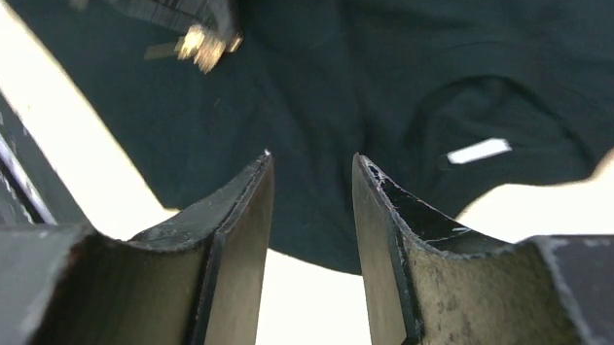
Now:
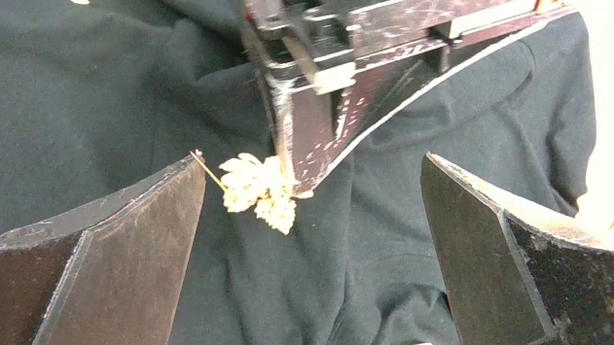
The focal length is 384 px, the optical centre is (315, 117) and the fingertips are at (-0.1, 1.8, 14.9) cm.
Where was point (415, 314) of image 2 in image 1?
[470, 108]
